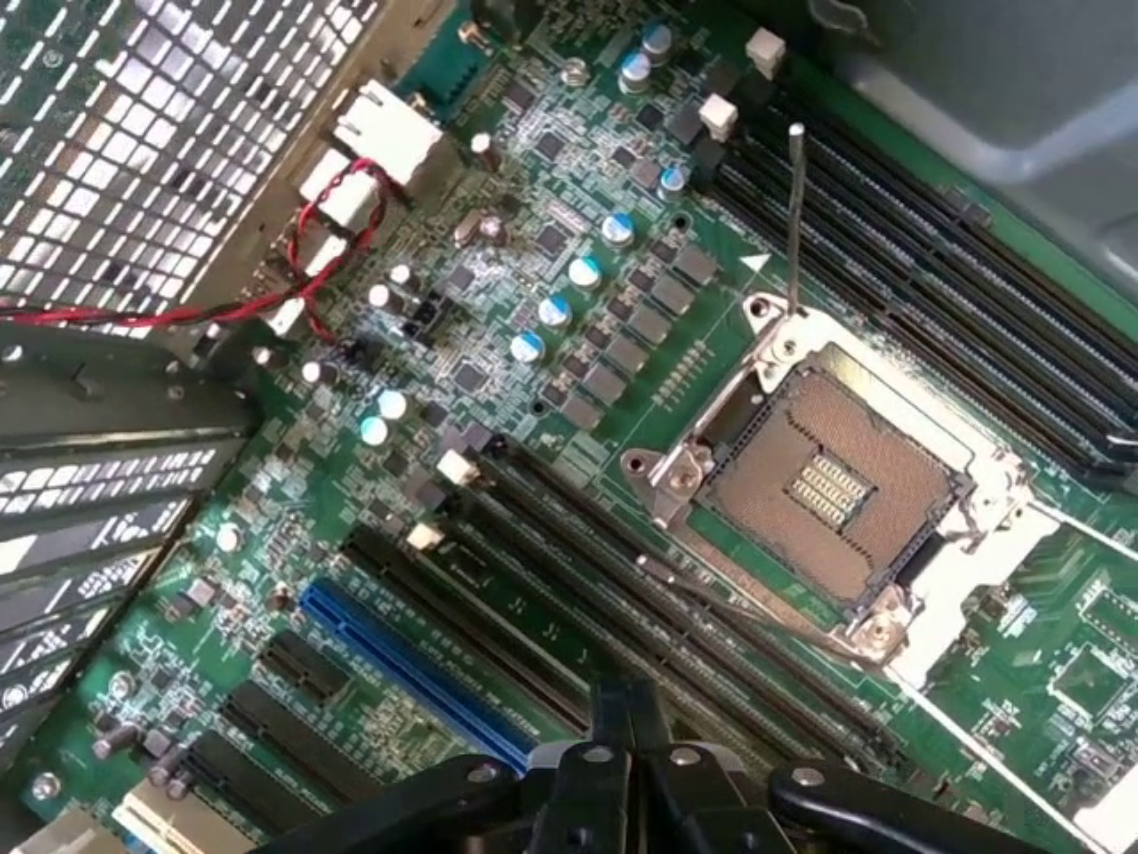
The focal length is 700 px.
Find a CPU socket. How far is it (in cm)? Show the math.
Pixel: (836, 483)
Endpoints: (781, 563), (926, 381)
Span in pixels = √((926 − 781)² + (563 − 381)²) = 233 px
True span ≈ 6.6 cm
Depth = focal length × true span ÷ span in pixels = 700 × 6.6 ÷ 233 = 19.8 cm
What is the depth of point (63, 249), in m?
0.133
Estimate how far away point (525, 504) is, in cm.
20.0
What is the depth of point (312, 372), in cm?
19.7
